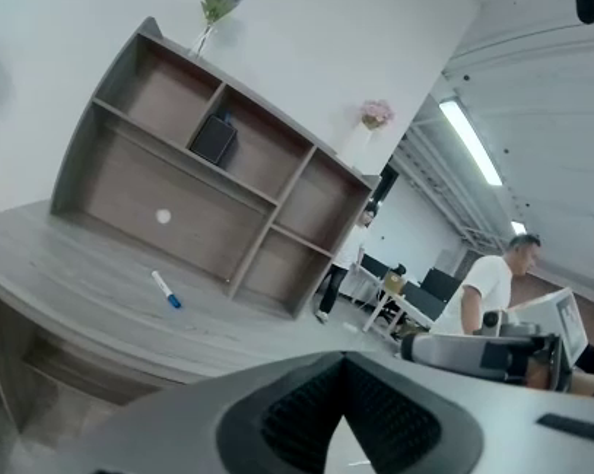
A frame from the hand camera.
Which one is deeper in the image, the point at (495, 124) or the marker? point at (495, 124)
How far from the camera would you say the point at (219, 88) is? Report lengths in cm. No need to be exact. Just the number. 38
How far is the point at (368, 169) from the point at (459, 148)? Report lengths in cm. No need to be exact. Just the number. 177
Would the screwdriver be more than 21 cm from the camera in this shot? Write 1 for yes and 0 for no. No screwdriver in view.
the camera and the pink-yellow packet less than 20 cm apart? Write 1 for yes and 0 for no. No pink-yellow packet in this image.
